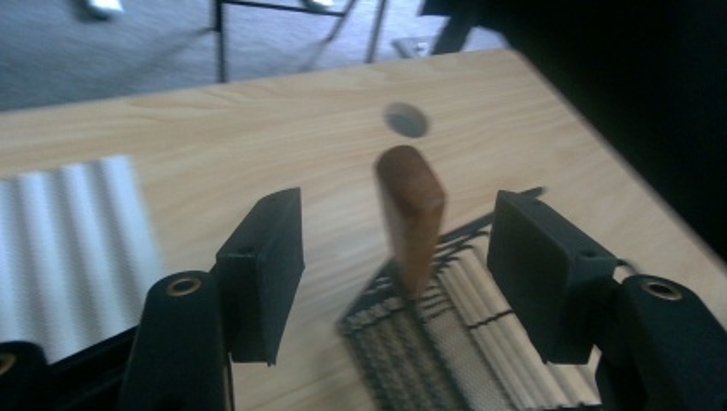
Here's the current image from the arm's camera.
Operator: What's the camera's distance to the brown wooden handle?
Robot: 7.3 centimetres
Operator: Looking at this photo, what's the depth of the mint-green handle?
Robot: I can't see the mint-green handle here.
